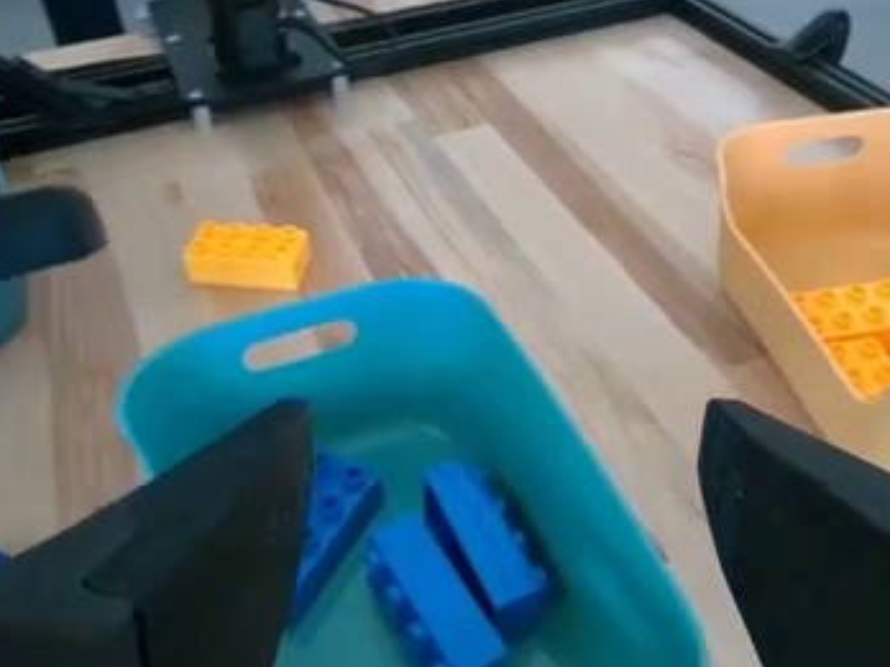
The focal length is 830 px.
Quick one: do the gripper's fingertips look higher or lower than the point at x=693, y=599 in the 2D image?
higher

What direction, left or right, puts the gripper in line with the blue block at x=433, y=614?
left

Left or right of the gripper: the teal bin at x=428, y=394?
left

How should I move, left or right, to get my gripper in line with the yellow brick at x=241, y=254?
left

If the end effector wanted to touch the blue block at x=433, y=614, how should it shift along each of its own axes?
10 mm left, 143 mm down, 127 mm forward

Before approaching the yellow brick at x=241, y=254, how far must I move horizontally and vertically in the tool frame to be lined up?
117 mm left, 83 mm down

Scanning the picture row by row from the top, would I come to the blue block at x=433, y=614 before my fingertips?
no

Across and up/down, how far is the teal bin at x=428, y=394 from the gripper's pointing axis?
13 mm left, 115 mm down

